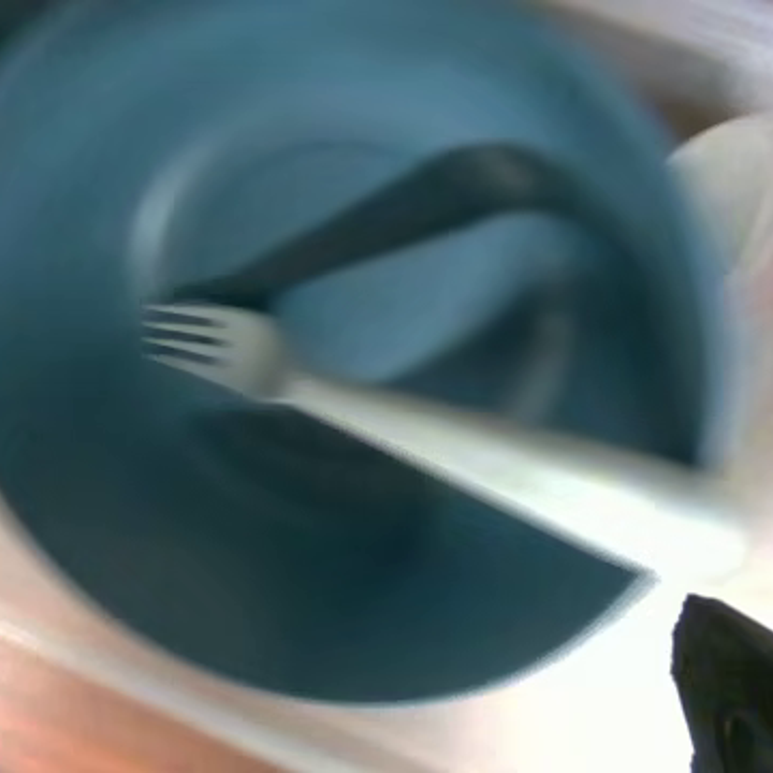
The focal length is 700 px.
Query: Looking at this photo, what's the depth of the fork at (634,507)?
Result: 12.9 cm.
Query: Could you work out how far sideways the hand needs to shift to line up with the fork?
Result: Right: 6.1 cm.
